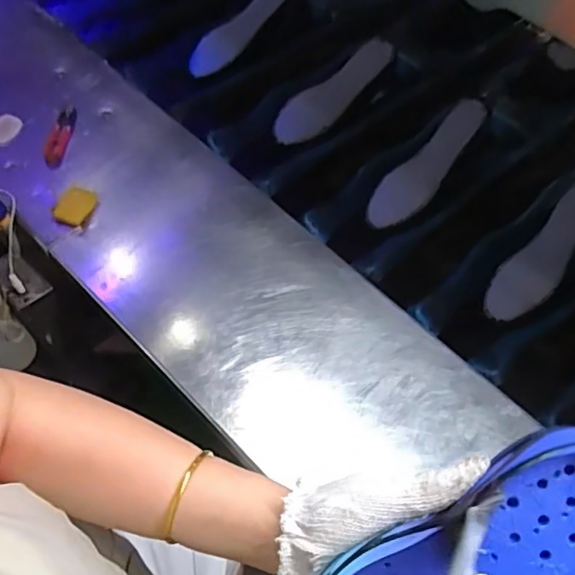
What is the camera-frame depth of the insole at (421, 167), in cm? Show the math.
Edge pixels: (370, 226), (487, 110)
True size across the view ≈ 21.2 cm
Size in the image = √((487 - 370)² + (226 - 110)²) = 165 px
Focal length ≈ 570 px
Distance from the camera = focal length × true size / size in the image = 570 × 21.2 / 165 = 73.2 cm
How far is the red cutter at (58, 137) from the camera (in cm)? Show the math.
Edge pixels: (72, 107), (48, 167)
True size across the view ≈ 8.2 cm
Size in the image = √((72 - 48)² + (167 - 107)²) = 65 px
Distance from the camera = focal length × true size / size in the image = 570 × 8.2 / 65 = 71.9 cm
